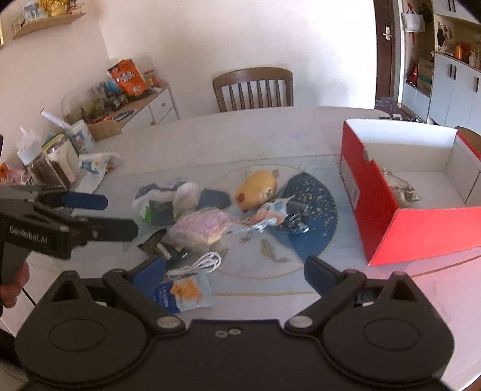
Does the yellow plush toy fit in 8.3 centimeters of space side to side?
Yes.
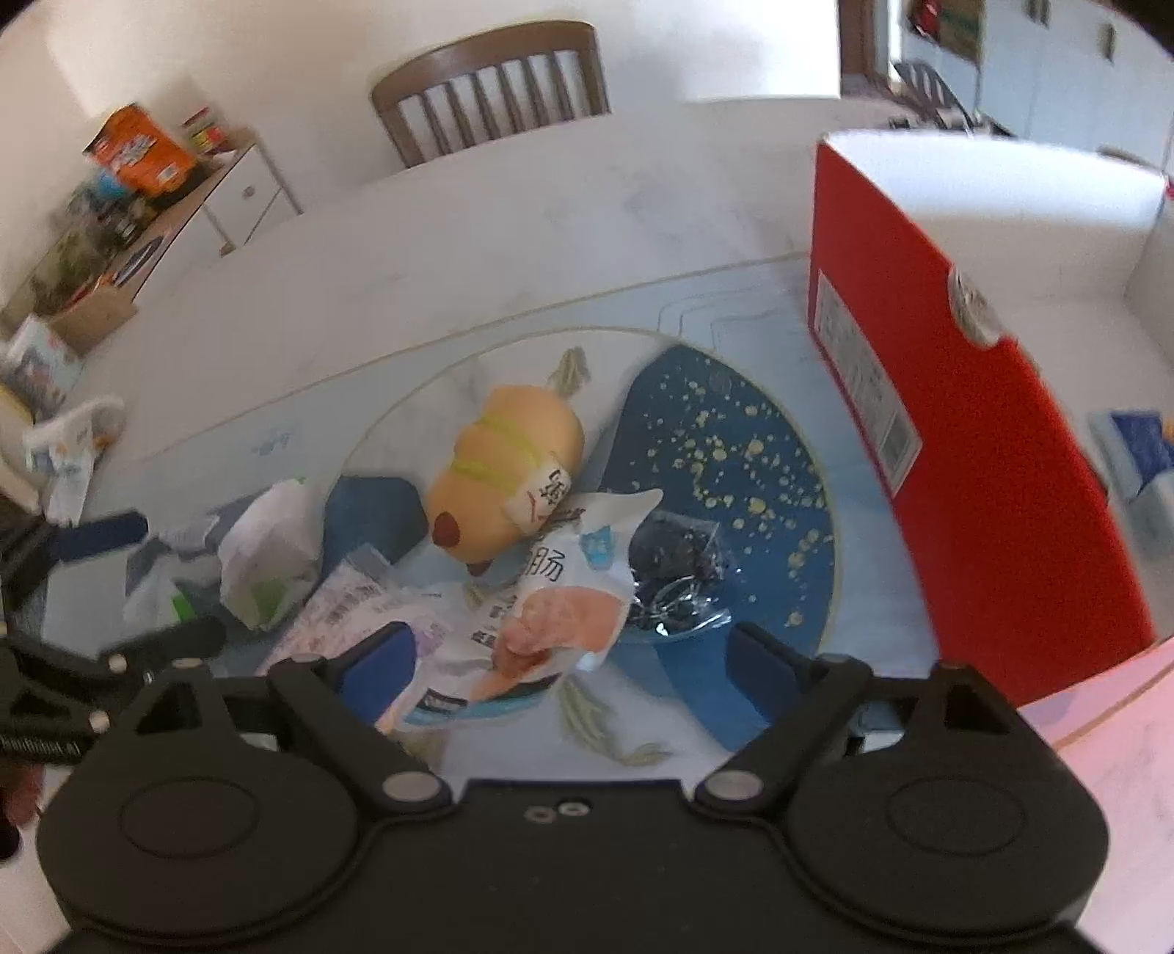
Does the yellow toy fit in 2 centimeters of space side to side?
No.
